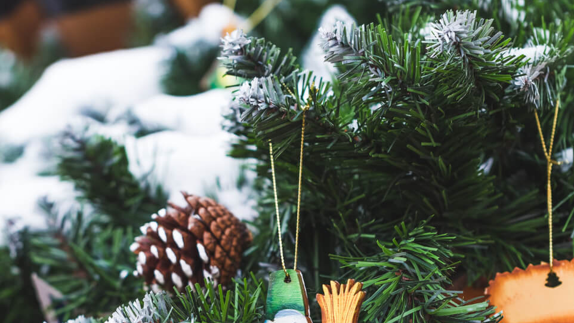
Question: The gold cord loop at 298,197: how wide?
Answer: 0.011 metres or so.

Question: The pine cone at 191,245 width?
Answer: About 0.040 metres.

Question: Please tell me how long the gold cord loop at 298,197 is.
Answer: 0.069 metres.

